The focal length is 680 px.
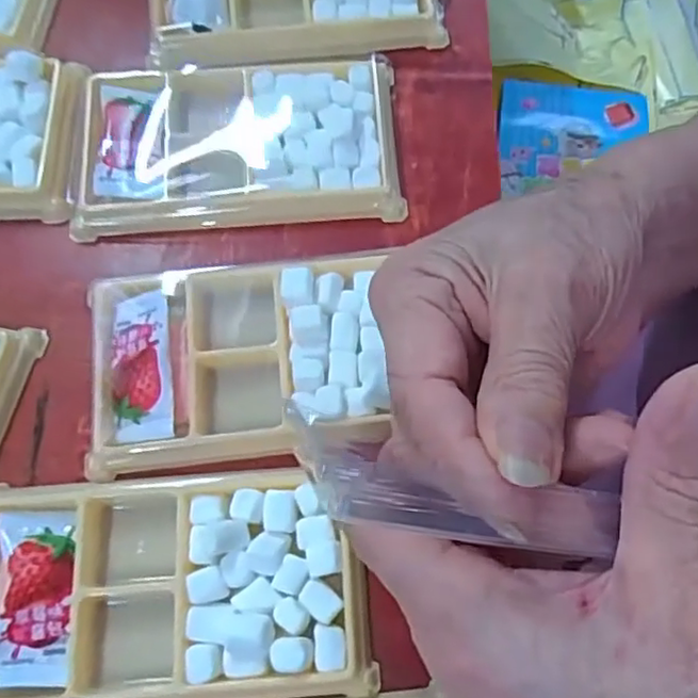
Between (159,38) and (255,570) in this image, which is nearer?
(255,570)

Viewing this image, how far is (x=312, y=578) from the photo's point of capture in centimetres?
23.3

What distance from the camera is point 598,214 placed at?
181mm

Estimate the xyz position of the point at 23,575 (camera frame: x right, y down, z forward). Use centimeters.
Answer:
(-10.8, 7.6, 23.4)

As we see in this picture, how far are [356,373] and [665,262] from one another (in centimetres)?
11.5

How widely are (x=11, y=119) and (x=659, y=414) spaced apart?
288 millimetres

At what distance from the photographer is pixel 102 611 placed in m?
0.240

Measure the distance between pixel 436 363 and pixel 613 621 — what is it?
69 millimetres

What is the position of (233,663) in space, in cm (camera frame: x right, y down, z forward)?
(-3.7, 10.3, 22.2)

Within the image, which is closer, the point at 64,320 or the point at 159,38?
the point at 64,320

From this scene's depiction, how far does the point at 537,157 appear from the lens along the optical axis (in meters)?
0.635

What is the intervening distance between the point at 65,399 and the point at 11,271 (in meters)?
0.064

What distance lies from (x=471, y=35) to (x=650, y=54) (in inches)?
27.67

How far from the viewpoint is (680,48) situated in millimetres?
899

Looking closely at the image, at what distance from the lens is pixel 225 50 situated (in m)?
0.321

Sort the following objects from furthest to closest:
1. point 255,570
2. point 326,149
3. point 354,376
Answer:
point 326,149, point 354,376, point 255,570

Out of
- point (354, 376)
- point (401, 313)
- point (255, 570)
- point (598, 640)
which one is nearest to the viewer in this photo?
point (598, 640)

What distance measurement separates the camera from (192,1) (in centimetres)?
32.7

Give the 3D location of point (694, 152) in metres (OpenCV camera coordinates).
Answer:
(0.116, -0.066, 0.223)

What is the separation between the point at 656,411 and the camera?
0.137 m

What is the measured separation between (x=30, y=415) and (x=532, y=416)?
201 mm

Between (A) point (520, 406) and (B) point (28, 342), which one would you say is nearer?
(A) point (520, 406)

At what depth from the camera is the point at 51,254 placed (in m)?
0.295
